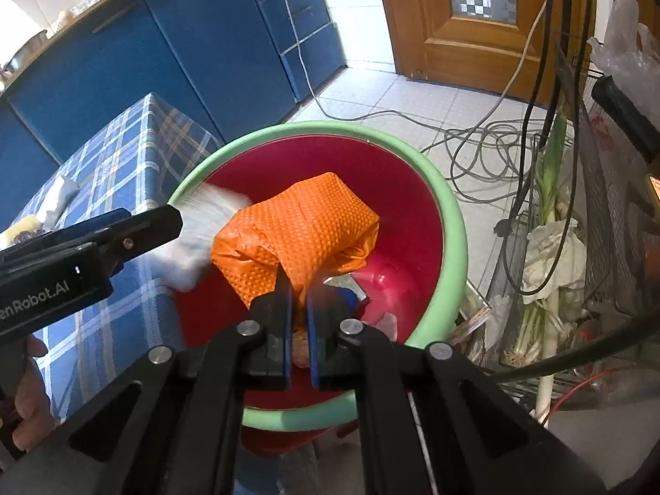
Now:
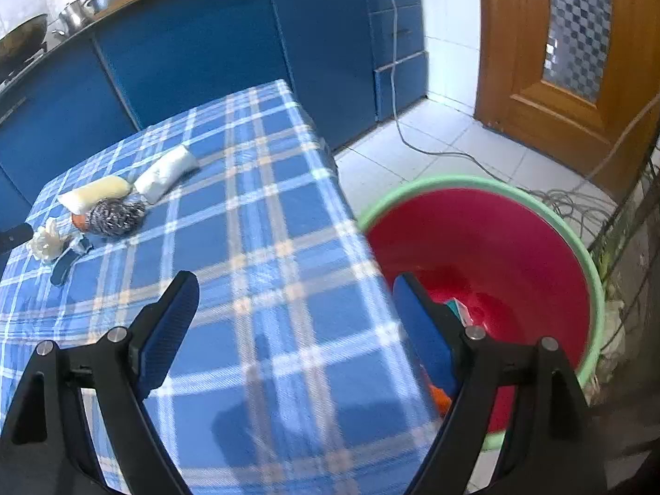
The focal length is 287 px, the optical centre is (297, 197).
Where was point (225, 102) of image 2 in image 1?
[108, 127]
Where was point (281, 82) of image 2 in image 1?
[149, 95]
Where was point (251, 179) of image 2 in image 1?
[103, 187]
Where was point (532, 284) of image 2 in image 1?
[402, 224]
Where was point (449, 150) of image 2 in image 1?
[373, 111]
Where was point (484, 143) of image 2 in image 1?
[412, 95]
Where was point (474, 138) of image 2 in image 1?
[400, 93]
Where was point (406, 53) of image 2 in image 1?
[311, 29]
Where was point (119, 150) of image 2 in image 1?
[41, 193]
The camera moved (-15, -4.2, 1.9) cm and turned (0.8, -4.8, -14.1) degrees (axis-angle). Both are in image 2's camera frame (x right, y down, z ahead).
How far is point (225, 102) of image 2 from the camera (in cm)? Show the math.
Same point in image 1: (108, 127)
Lens distortion: too large to triangulate
Depth by eye ≈ 43.6 cm
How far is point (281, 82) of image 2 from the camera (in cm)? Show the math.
Same point in image 1: (149, 95)
Lens distortion: too large to triangulate
Depth by eye ≈ 44.1 cm
